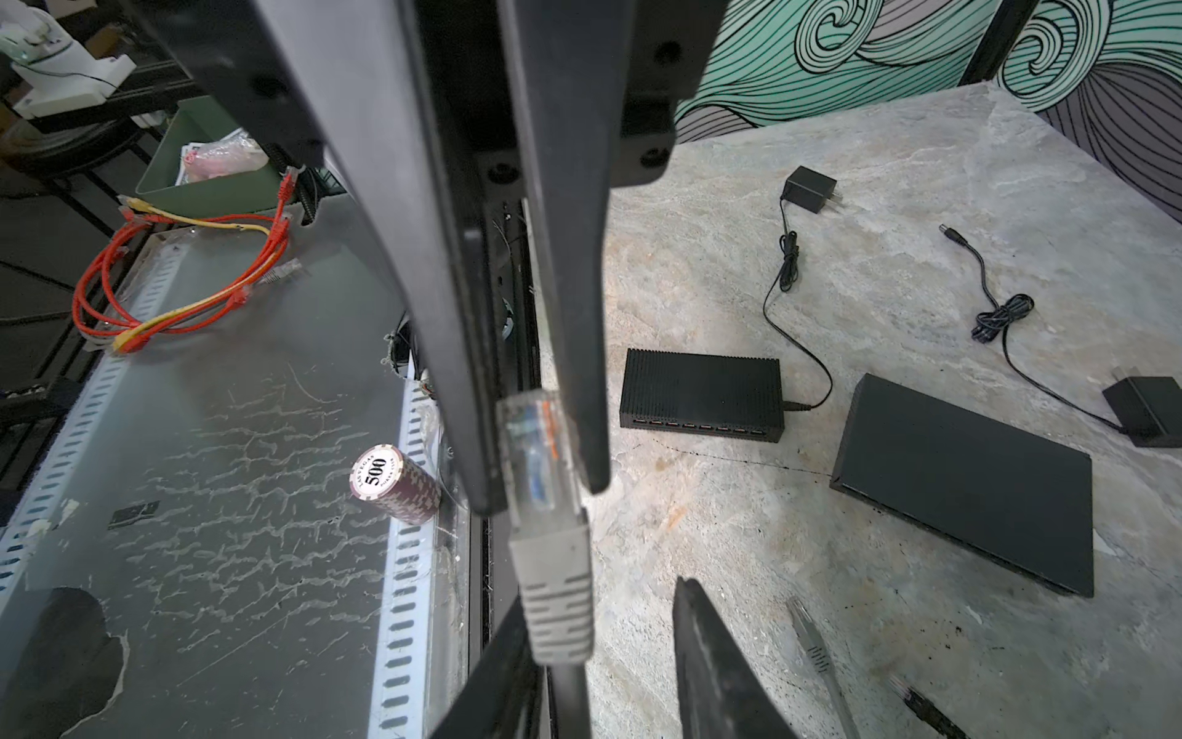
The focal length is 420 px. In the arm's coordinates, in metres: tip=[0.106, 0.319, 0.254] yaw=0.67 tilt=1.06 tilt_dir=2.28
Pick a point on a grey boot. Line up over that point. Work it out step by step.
Grey boot: pixel (556, 588)
Where the gripper would land: (603, 600)
Error right in the picture ≈ -0.005 m
Error up in the picture ≈ -0.001 m
Picture right, in the arm's axes = (cos(yaw), sin(yaw)) = (cos(0.67), sin(0.67)) = (0.784, 0.621)
Picture up, in the arm's axes = (-sin(yaw), cos(yaw)) = (-0.621, 0.784)
Move = error right · picture right + error up · picture up = -0.005 · (0.784, 0.621) + (-0.001) · (-0.621, 0.784) = (-0.003, -0.004) m
Target = tip + move = (0.106, 0.319) + (-0.003, -0.004) = (0.103, 0.315) m
Length of the move = √((-0.003)² + (-0.004)²) = 0.005 m
Lined up before moving (within 0.02 m)? 0.005 < 0.02, so yes
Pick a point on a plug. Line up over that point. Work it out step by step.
Plug: pixel (534, 441)
Where the gripper would land: (603, 600)
Error right in the picture ≈ -0.007 m
Error up in the picture ≈ 0.017 m
Picture right, in the arm's axes = (cos(yaw), sin(yaw)) = (cos(0.67), sin(0.67)) = (0.784, 0.621)
Picture up, in the arm's axes = (-sin(yaw), cos(yaw)) = (-0.621, 0.784)
Move = error right · picture right + error up · picture up = -0.007 · (0.784, 0.621) + 0.017 · (-0.621, 0.784) = (-0.016, 0.009) m
Target = tip + move = (0.106, 0.319) + (-0.016, 0.009) = (0.090, 0.328) m
Length of the move = √((-0.016)² + 0.009²) = 0.018 m
Lined up before moving (within 0.02 m)? 0.018 < 0.02, so yes
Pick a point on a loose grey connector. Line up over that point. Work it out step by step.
Loose grey connector: pixel (809, 633)
Where the gripper would land: (603, 600)
Error right in the picture ≈ 0.127 m
Error up in the picture ≈ 0.004 m
Picture right, in the arm's axes = (cos(yaw), sin(yaw)) = (cos(0.67), sin(0.67)) = (0.784, 0.621)
Picture up, in the arm's axes = (-sin(yaw), cos(yaw)) = (-0.621, 0.784)
Move = error right · picture right + error up · picture up = 0.127 · (0.784, 0.621) + 0.004 · (-0.621, 0.784) = (0.097, 0.082) m
Target = tip + move = (0.106, 0.319) + (0.097, 0.082) = (0.203, 0.401) m
Length of the move = √(0.097² + 0.082²) = 0.127 m
Lined up before moving (within 0.02 m)? 0.127 ≥ 0.02, so no
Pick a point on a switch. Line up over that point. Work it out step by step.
Switch: pixel (700, 384)
Where the gripper would land: (603, 600)
Error right in the picture ≈ 0.071 m
Error up in the picture ≈ 0.183 m
Picture right, in the arm's axes = (cos(yaw), sin(yaw)) = (cos(0.67), sin(0.67)) = (0.784, 0.621)
Picture up, in the arm's axes = (-sin(yaw), cos(yaw)) = (-0.621, 0.784)
Move = error right · picture right + error up · picture up = 0.071 · (0.784, 0.621) + 0.183 · (-0.621, 0.784) = (-0.058, 0.188) m
Target = tip + move = (0.106, 0.319) + (-0.058, 0.188) = (0.048, 0.507) m
Length of the move = √((-0.058)² + 0.188²) = 0.197 m
Lined up before moving (within 0.02 m)? 0.197 ≥ 0.02, so no
